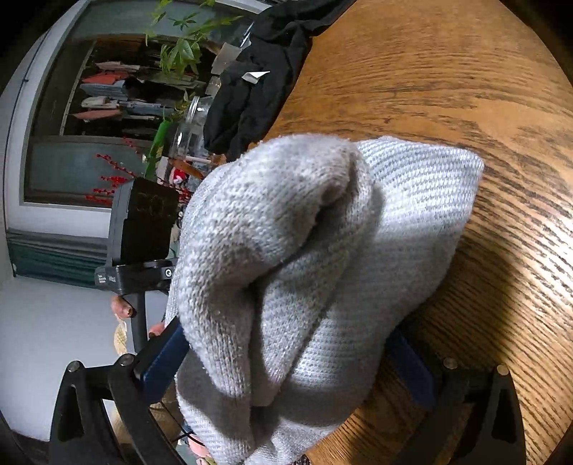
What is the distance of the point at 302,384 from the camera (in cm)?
8.2

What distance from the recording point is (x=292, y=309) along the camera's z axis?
0.073 m

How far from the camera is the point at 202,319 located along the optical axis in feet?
0.202

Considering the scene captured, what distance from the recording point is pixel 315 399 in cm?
8.5

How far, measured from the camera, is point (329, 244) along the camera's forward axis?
0.069 metres

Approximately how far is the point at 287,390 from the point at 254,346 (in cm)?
3.1

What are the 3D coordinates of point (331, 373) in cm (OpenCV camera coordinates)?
(1.8, 5.4, 8.1)

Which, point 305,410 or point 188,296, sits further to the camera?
point 305,410

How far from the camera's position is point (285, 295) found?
0.073m

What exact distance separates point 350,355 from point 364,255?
0.137ft

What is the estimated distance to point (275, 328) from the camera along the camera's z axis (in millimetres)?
74

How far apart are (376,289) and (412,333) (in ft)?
0.147

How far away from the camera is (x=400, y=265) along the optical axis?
0.248 ft

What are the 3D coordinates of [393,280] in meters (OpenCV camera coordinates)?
(0.040, 0.013, 0.077)

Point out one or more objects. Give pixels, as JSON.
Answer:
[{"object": "leafy green plant", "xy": [178, 49]}]

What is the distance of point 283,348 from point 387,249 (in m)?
0.054
